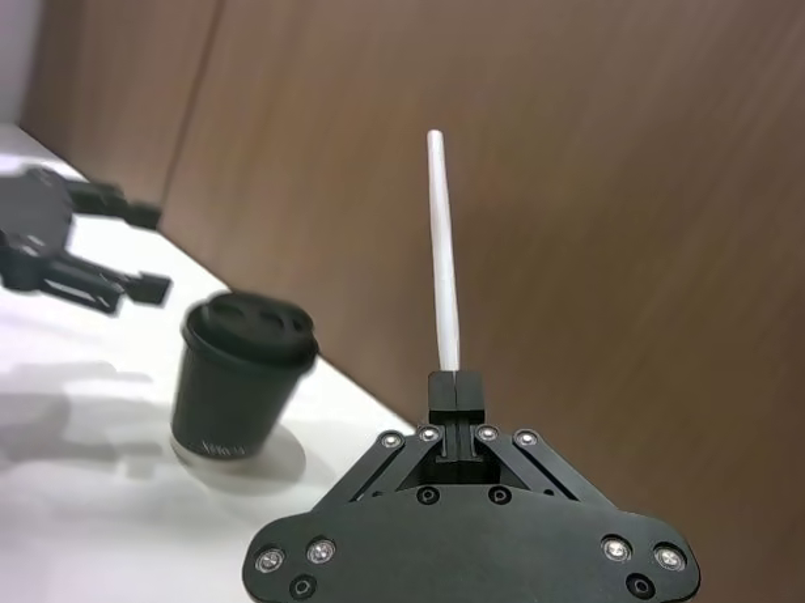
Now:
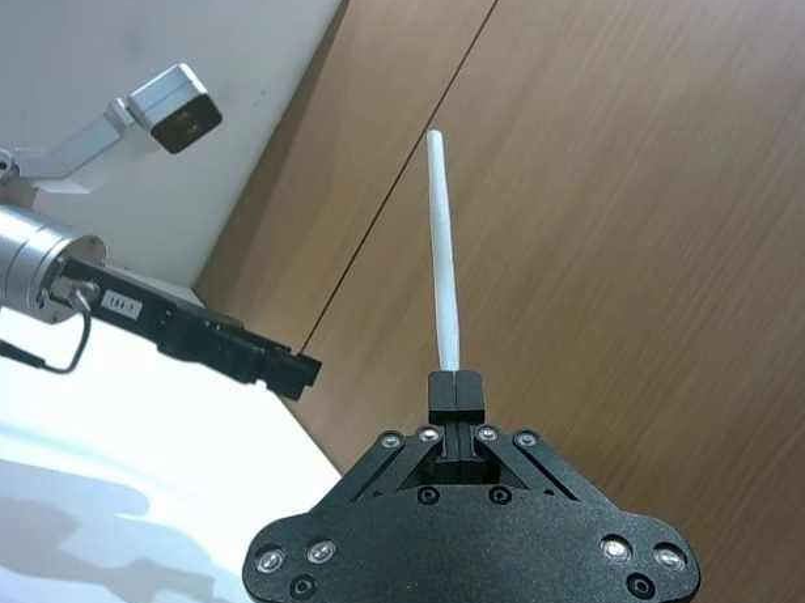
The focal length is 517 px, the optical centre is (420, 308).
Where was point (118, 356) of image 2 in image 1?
out of view
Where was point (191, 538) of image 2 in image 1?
[63, 364]
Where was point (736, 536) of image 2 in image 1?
[620, 268]
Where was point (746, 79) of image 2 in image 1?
out of view
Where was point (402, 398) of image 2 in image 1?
[285, 200]
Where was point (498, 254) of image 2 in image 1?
[367, 15]
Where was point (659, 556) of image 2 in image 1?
on the gripper
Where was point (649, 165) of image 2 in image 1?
out of view
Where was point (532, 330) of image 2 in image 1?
[413, 98]
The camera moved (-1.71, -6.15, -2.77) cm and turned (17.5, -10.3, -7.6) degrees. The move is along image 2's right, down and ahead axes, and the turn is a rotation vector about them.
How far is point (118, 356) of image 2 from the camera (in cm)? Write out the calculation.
Match in image 1: out of view, so can't triangulate
Depth ≈ 67.6 cm
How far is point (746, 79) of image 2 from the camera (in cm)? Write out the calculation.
Match in image 1: out of view, so can't triangulate
Depth ≈ 47.0 cm
